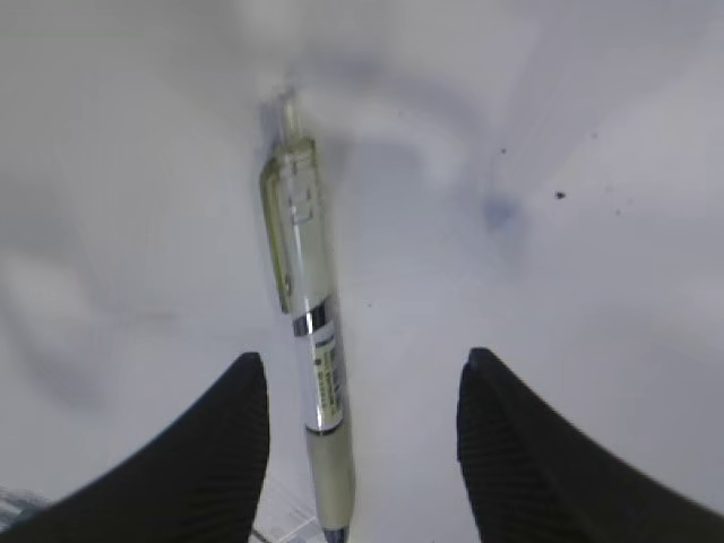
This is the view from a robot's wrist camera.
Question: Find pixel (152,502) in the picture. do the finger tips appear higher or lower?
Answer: Higher.

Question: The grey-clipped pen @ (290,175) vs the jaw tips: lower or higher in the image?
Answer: Higher.

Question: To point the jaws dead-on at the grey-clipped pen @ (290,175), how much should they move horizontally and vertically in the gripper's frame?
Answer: Left 0.6 in; up 1.3 in.

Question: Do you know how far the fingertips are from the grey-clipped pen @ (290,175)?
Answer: Roughly 1.9 in.

